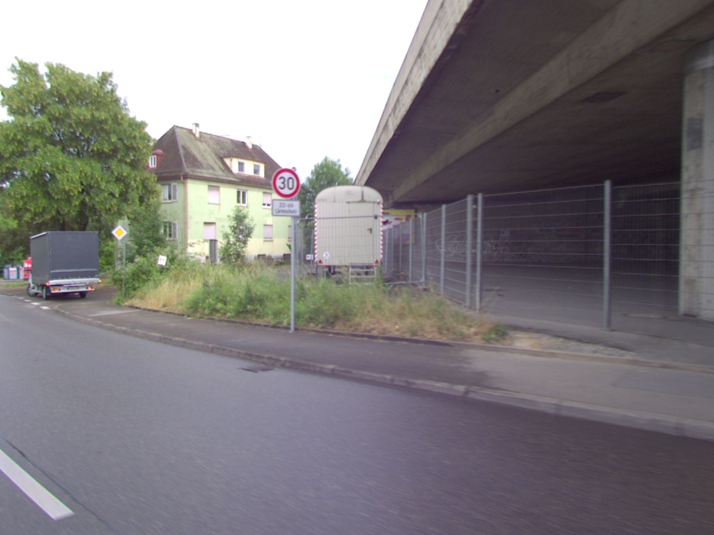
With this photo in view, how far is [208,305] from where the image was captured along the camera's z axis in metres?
13.7

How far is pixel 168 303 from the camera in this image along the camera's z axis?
16176 mm

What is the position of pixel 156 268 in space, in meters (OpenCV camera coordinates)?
(-7.42, 0.01, 19.63)

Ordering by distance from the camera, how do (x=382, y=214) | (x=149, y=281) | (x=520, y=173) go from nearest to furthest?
(x=382, y=214) < (x=149, y=281) < (x=520, y=173)

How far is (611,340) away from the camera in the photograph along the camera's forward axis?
7681 millimetres

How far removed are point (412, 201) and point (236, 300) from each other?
1153 inches

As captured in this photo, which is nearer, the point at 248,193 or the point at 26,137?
the point at 26,137

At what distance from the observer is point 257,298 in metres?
12.5

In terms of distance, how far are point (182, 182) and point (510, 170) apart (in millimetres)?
25071

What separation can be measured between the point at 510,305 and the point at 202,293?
7.75 metres

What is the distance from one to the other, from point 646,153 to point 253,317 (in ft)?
56.2

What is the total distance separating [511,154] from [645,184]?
19.9 m

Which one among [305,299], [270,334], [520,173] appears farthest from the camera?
[520,173]

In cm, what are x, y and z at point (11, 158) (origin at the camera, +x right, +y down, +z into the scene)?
(-1929, -589, 2898)

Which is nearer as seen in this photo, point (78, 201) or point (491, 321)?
point (491, 321)

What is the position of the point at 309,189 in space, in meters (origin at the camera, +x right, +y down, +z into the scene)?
(-4.50, -7.14, 50.91)

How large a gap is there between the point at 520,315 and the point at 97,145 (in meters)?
29.4

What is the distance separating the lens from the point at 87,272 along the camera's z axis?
25698 mm

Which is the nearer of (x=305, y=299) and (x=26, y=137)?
(x=305, y=299)

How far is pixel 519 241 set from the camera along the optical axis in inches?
1584

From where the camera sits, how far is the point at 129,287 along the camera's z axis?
19320mm

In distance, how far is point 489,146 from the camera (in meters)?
18.5

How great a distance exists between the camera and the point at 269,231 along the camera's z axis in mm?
49100
